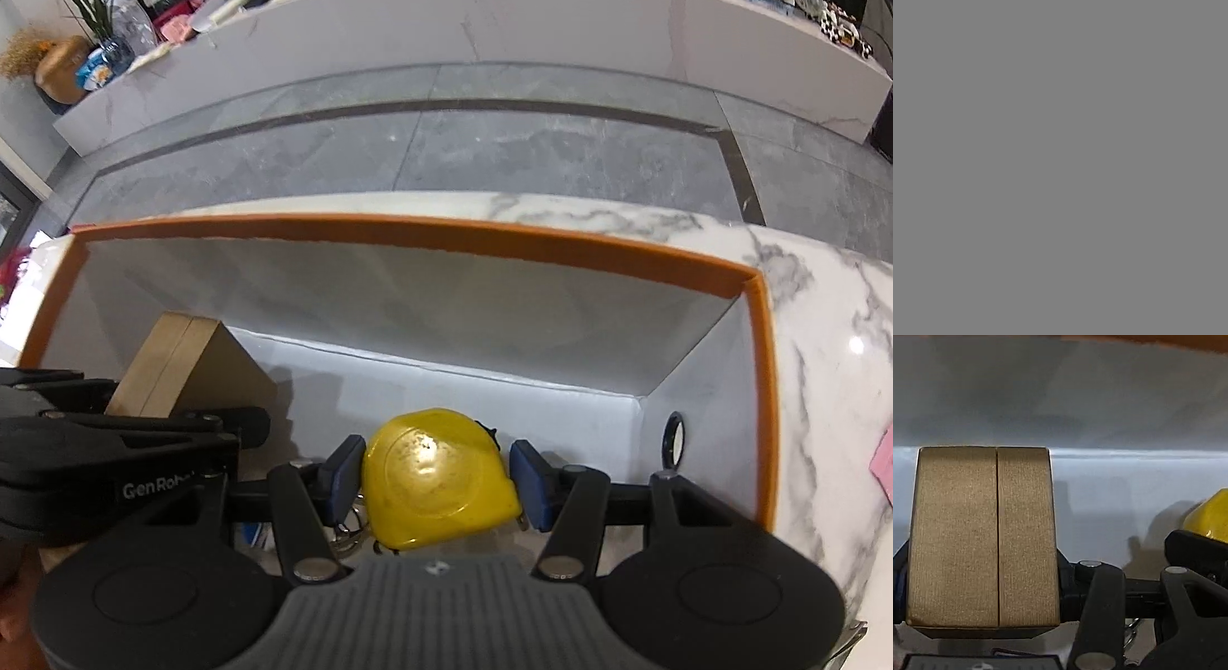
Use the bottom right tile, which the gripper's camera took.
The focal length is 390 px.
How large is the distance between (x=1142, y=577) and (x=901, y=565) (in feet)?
0.427

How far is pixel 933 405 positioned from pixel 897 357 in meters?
0.036

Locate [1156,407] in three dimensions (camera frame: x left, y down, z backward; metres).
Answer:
(-0.040, -0.037, -0.153)

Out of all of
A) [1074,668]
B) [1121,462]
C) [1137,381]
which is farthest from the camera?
[1121,462]

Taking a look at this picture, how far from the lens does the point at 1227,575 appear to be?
0.392ft

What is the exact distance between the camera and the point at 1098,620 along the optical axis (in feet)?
0.267

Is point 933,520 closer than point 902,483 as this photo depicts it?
Yes

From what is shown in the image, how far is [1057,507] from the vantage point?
199mm

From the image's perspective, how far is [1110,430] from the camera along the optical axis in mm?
176

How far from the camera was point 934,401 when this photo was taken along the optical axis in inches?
5.26

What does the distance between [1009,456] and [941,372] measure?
3.4 cm

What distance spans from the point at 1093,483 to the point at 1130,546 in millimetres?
38

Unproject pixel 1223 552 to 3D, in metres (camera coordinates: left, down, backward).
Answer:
(-0.061, 0.019, -0.136)

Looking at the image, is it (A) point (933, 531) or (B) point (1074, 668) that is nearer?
(B) point (1074, 668)

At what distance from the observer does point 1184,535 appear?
0.155 meters

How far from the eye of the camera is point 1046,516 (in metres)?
0.114

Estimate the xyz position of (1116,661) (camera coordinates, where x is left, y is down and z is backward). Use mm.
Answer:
(-11, 29, -68)

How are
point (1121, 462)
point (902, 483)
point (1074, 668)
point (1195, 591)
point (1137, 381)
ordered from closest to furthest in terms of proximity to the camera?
1. point (1074, 668)
2. point (1195, 591)
3. point (1137, 381)
4. point (902, 483)
5. point (1121, 462)

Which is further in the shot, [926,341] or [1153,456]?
[1153,456]

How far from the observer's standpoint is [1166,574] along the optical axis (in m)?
0.104

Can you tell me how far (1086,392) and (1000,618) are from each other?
0.269 ft

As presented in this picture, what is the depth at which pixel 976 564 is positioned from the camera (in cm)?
10.4

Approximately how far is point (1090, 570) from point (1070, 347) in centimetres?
6.4
